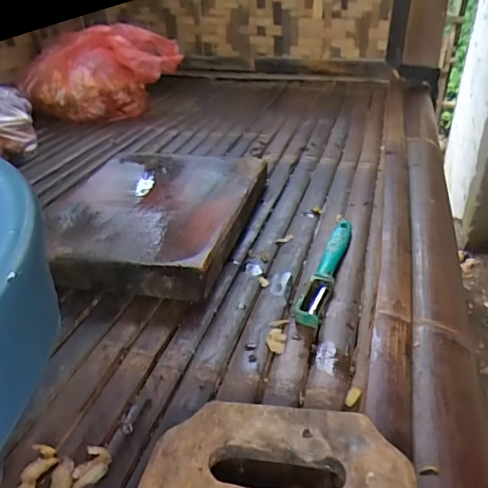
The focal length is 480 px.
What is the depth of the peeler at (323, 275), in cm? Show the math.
Endpoints: (343, 218), (304, 326)
True size: about 11.3 cm
Size in pixels = sqrt((343 - 304)^2 + (326 - 218)^2) = 115 px
Distance = focal length * true size / size in pixels = 480 * 11.3 / 115 = 47.2 cm
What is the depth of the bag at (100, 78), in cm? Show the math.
Endpoints: (24, 75), (177, 68)
True size: about 31.4 cm
Size in pixels = sqrt((177 - 24)^2 + (75 - 68)^2) = 153 px
Distance = focal length * true size / size in pixels = 480 * 31.4 / 153 = 98.5 cm
